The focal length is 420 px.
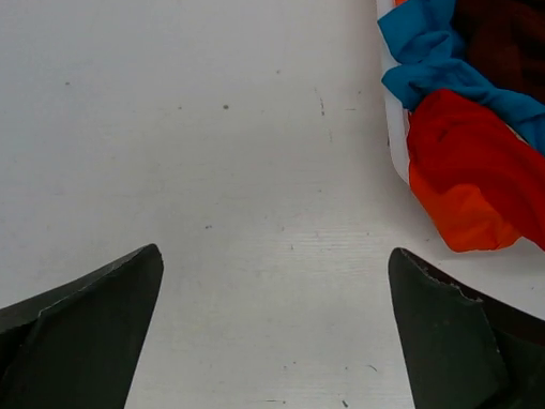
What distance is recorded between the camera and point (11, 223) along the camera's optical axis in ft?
1.678

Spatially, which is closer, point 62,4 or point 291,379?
point 291,379

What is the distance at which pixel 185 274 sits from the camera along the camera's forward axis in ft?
1.527

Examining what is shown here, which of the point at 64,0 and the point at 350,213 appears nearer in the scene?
the point at 350,213

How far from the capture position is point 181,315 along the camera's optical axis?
1.505ft

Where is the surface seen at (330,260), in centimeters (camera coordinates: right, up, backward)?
(6.2, -6.0, -44.2)

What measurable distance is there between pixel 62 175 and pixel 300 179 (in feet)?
0.939

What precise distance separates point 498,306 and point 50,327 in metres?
0.096

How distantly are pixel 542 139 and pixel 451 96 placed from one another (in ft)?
0.242

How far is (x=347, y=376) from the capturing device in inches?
16.53

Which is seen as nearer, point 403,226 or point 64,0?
point 403,226

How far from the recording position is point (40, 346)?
0.081 metres

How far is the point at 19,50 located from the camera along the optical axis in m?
0.551

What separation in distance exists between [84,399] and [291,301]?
13.94 inches

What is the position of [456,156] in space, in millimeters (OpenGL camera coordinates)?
(140, 36, -312)

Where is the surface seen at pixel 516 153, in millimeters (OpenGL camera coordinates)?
(173, 36, -288)

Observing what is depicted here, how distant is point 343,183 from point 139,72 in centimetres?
28.2

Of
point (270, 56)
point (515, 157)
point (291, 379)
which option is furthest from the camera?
point (270, 56)

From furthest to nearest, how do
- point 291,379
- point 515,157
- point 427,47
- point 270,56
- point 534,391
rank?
point 270,56
point 291,379
point 427,47
point 515,157
point 534,391

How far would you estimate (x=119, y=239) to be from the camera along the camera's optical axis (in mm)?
485

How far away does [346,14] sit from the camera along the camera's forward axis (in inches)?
19.13

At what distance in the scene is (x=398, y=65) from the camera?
1.132 feet
